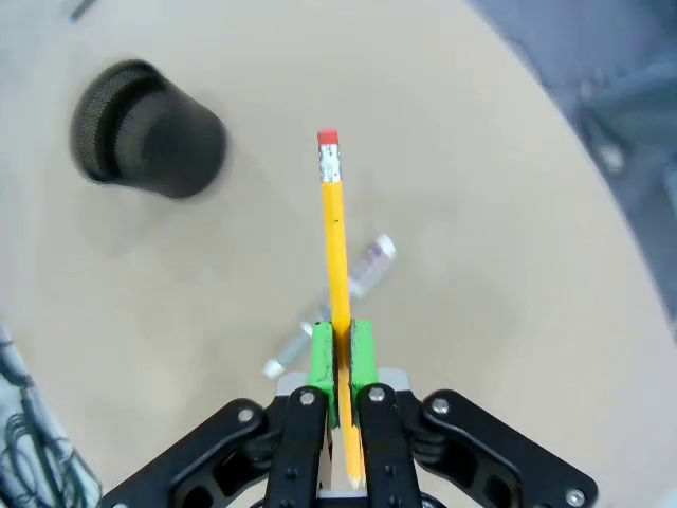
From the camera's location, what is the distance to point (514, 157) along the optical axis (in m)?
0.274

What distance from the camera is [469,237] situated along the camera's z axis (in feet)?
0.926

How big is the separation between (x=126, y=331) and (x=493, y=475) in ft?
1.066

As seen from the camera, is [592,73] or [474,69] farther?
[592,73]

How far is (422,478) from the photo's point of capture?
0.970 feet

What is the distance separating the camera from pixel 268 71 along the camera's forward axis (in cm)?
28.1

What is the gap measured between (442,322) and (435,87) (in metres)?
0.184

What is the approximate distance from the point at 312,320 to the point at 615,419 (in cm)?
30.6

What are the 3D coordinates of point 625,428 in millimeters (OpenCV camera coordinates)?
(284, 165, 280)

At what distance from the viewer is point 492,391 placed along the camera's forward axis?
0.946 ft

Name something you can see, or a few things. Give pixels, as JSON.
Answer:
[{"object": "pencil", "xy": [333, 234]}, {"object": "holder", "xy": [149, 131]}]

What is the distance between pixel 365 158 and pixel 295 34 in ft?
0.400

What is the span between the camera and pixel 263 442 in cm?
9.3

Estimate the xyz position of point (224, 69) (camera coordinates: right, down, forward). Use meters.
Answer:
(-0.096, -0.161, 0.283)

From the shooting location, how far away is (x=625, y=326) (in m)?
0.276

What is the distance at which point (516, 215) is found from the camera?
0.278 meters

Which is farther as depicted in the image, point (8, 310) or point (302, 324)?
point (8, 310)

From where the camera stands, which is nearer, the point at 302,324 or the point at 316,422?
the point at 316,422
